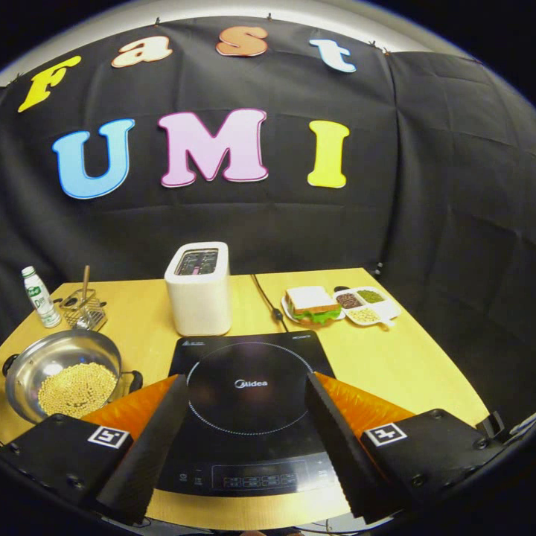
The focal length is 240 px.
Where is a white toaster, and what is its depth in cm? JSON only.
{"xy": [196, 272], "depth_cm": 49.0}
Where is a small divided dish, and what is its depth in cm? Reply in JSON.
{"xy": [368, 306], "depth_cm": 56.9}
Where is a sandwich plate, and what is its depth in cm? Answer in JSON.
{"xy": [286, 307], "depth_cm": 61.9}
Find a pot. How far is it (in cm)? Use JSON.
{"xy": [71, 347], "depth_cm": 40.5}
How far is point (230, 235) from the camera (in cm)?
89.4
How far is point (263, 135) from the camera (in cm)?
73.9
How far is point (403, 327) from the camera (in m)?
0.498
